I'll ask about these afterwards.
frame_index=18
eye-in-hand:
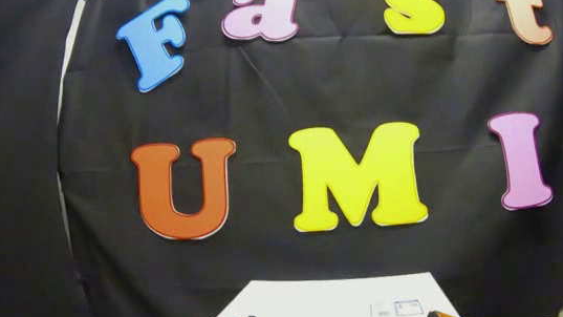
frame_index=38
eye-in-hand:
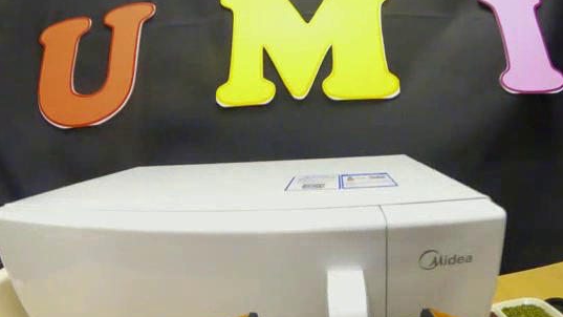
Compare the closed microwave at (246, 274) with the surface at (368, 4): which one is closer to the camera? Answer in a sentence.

That's the closed microwave at (246, 274).

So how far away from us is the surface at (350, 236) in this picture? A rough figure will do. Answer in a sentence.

The depth is 16 cm.

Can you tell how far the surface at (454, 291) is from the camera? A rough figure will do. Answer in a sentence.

The surface at (454, 291) sits about 15 cm away.

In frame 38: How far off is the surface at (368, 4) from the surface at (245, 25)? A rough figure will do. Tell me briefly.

24 cm

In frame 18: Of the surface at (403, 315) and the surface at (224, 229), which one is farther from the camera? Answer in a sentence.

The surface at (224, 229) is the more distant one.

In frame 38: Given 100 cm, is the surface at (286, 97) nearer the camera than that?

Yes.

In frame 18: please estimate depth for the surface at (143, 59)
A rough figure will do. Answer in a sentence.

It's roughly 90 cm from the lens.

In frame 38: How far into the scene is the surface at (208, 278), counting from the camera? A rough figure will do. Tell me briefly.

Roughly 17 cm from the viewpoint.

